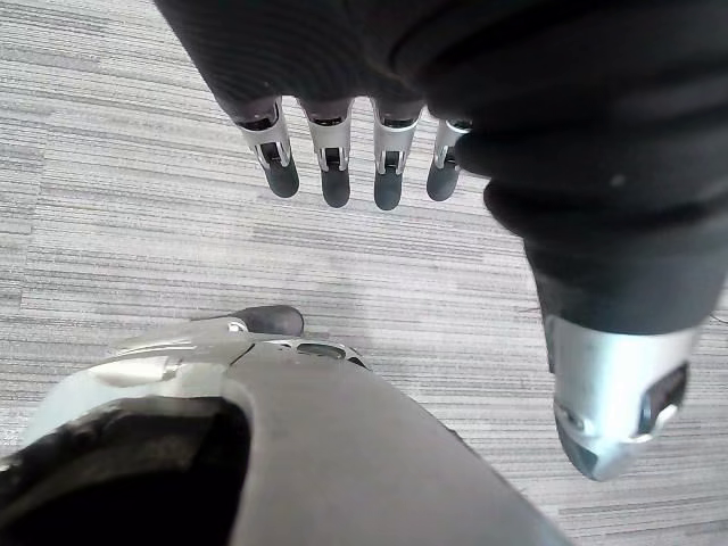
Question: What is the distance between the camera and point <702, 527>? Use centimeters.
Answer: 71.4 centimeters

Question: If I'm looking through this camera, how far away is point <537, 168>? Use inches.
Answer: 2.2 inches

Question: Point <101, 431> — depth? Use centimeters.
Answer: 9.4 centimeters

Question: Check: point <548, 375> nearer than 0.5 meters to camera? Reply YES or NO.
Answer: NO

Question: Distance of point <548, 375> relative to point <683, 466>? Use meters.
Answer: 0.386 meters

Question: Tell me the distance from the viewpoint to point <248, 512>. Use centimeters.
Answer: 6.6 centimeters

